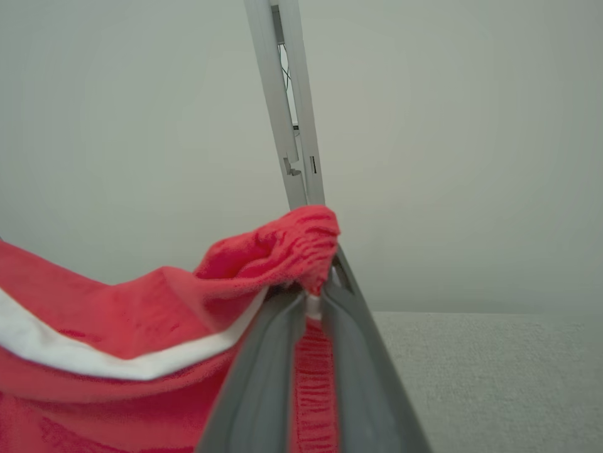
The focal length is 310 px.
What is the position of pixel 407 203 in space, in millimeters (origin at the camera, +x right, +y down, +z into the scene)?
(200, -43, 586)

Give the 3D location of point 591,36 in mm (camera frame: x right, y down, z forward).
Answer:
(396, -260, 400)

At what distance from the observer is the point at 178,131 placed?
0.61 m

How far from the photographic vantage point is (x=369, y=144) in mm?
544

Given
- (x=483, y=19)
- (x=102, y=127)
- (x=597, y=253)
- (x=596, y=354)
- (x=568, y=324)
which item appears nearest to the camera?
(x=596, y=354)

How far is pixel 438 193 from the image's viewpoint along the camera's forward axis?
1.847ft

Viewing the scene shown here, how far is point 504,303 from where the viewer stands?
0.65 metres

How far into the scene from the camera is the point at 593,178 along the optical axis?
1.613 feet

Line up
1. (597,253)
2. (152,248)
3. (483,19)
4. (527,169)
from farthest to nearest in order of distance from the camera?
(152,248), (597,253), (527,169), (483,19)

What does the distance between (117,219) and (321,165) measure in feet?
1.79

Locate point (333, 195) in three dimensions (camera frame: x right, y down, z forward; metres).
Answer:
(0.062, -0.061, 0.611)

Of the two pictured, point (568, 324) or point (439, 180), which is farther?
point (439, 180)

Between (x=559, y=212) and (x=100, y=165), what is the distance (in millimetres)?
934

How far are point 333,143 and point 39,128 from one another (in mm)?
669

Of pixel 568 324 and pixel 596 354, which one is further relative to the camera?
pixel 568 324

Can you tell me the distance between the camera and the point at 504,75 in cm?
44.7

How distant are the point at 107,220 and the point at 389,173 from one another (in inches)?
27.48

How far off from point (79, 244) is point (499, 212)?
1.03 m

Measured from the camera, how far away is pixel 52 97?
63.5cm

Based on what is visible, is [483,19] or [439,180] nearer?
[483,19]

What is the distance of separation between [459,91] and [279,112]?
0.962 feet

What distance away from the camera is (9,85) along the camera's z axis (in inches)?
25.28

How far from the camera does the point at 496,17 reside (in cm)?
41.4
